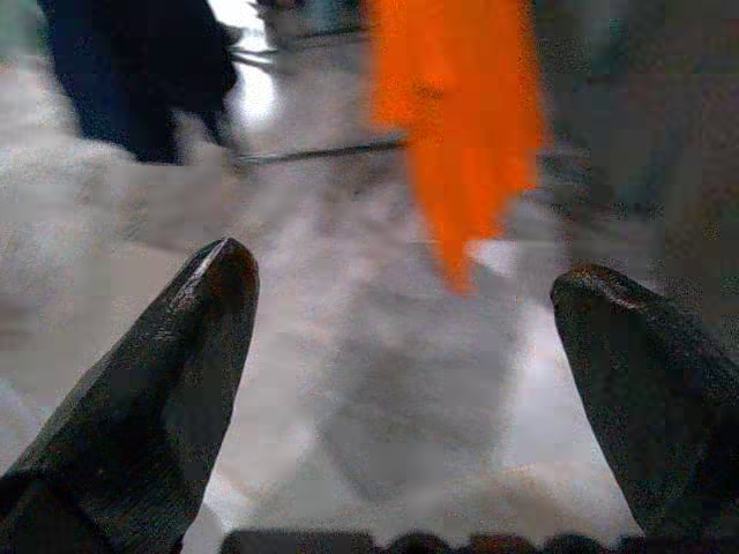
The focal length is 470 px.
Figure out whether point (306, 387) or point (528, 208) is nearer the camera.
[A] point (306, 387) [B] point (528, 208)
A

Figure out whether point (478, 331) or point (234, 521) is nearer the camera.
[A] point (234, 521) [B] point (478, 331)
A

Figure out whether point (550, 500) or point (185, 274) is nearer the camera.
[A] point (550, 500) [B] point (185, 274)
B

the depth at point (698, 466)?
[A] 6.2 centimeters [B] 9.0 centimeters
A

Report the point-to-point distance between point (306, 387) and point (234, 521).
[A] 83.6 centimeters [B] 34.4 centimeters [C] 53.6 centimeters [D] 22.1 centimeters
D

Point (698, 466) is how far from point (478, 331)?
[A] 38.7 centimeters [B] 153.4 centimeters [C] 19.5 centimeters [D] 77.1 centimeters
D

